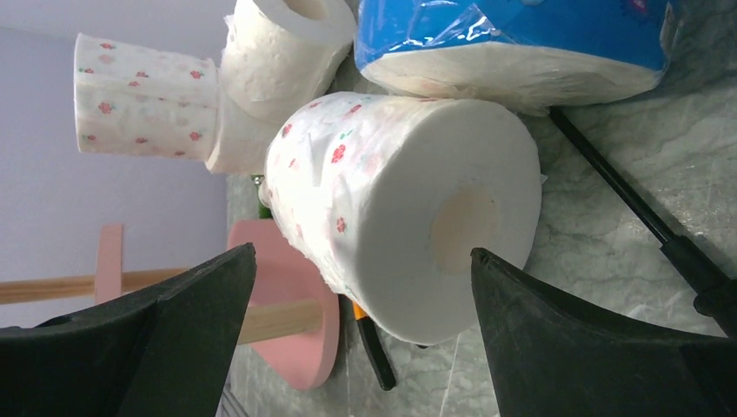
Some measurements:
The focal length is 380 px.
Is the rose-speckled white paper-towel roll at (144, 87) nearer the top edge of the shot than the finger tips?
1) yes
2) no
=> 1)
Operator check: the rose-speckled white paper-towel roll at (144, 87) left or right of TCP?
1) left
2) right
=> 1)
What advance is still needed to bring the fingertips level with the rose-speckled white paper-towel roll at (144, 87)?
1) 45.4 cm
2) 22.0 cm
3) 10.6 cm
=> 2)
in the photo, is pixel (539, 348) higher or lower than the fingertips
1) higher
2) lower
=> 2)
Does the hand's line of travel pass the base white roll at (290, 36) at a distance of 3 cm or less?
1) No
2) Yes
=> 1)
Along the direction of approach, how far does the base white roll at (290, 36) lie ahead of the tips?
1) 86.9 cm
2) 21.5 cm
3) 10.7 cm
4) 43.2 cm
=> 2)
